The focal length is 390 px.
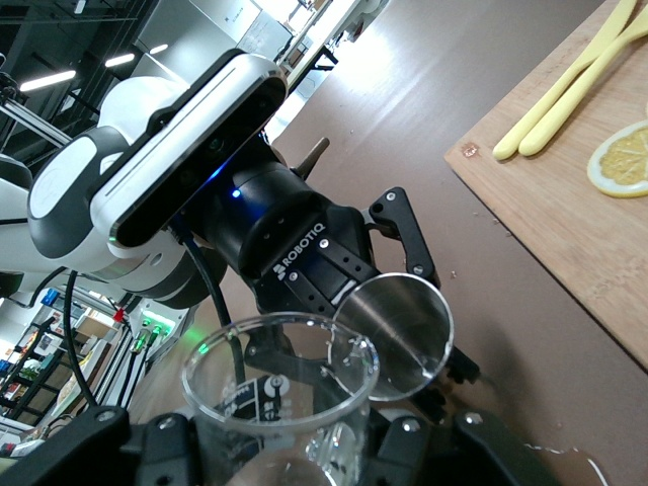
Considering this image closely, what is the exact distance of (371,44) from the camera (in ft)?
3.685

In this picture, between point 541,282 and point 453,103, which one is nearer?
point 541,282

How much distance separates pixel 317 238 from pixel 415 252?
0.057 metres

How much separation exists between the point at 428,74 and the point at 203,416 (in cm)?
64.1

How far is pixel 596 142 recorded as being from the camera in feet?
0.849

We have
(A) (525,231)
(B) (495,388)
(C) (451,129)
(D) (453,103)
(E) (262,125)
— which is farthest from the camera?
(D) (453,103)

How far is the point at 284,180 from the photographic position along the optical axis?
21.9cm

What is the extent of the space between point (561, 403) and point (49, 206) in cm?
34.5

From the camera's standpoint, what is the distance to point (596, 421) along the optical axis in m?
0.187

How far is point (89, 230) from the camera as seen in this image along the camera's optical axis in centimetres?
25.7

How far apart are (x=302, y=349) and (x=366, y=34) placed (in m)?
1.346

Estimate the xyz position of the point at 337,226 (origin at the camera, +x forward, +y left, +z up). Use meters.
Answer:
(0.219, -0.006, 0.010)

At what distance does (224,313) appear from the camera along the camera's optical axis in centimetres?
26.0

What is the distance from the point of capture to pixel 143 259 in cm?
28.2

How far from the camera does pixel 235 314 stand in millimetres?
679

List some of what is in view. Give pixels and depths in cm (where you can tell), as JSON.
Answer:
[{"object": "beaker", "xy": [274, 389]}, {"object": "jigger", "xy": [398, 336], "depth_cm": 17.3}]

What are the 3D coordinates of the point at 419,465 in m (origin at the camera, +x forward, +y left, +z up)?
(0.099, -0.024, -0.056)

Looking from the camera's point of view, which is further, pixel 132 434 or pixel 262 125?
pixel 262 125
